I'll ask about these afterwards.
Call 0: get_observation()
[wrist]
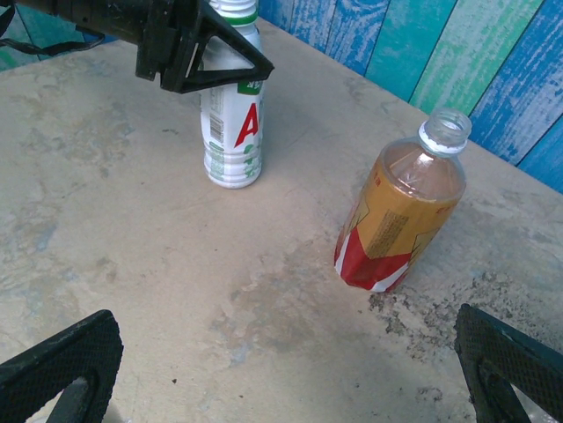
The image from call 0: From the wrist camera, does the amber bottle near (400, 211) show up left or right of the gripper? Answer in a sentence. The lateral correction needed for the amber bottle near (400, 211) is to the right.
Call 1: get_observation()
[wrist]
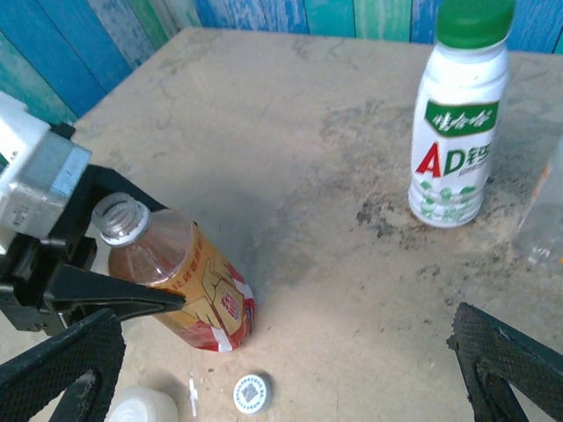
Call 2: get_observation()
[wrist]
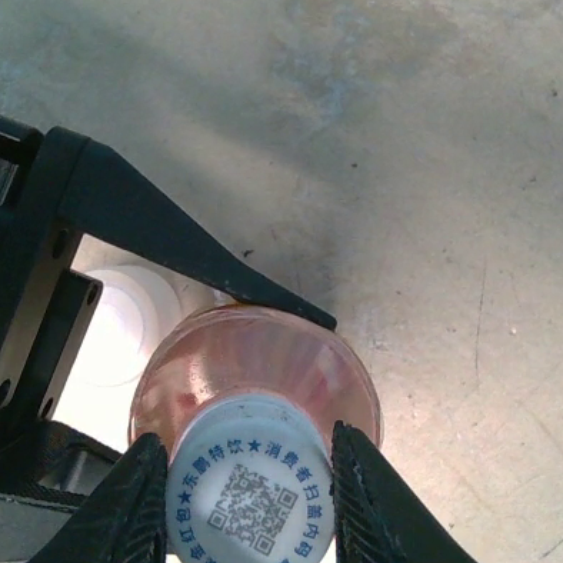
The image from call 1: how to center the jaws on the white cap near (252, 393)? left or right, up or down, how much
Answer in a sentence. To aim the arm at the white cap near (252, 393), jog it 28 millimeters left and 195 millimeters down.
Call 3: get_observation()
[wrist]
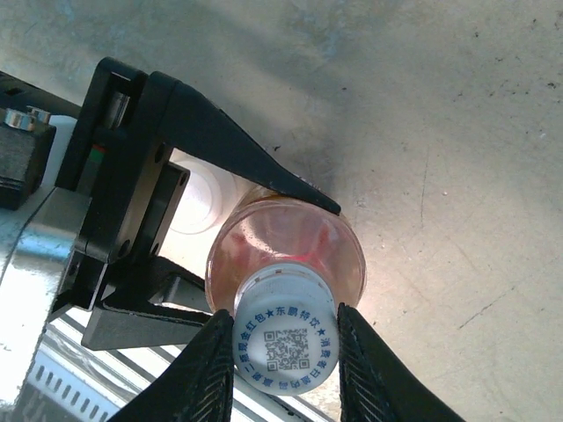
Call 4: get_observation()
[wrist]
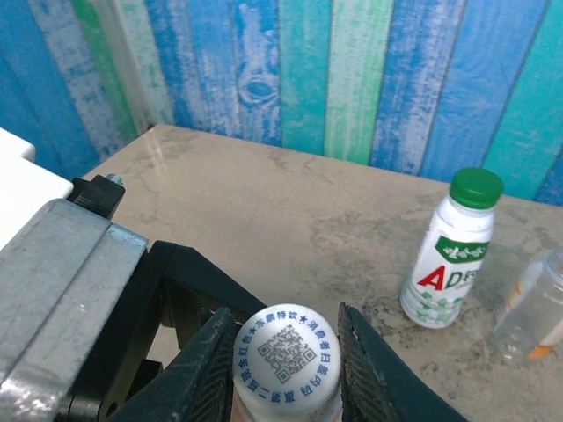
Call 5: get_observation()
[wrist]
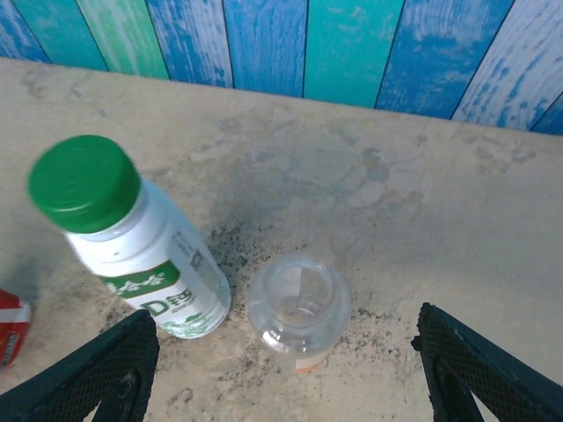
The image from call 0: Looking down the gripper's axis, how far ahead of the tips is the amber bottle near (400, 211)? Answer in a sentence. Looking down the gripper's axis, the fingertips are behind the amber bottle near (400, 211) by 150 millimeters.
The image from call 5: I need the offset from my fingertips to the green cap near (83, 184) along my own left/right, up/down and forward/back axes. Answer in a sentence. The fingertips will meet the green cap near (83, 184) after a gripper-frame move of 79 millimeters left, 20 millimeters up and 52 millimeters forward.
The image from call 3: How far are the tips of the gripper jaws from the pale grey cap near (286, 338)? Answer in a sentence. The distance separating the pale grey cap near (286, 338) from the fingertips is 5 millimeters.
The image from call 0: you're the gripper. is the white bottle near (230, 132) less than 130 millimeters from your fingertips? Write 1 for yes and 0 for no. 0
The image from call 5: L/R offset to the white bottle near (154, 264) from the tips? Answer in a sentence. I need to move sideways to line up with the white bottle near (154, 264), and the move is 66 millimeters left.
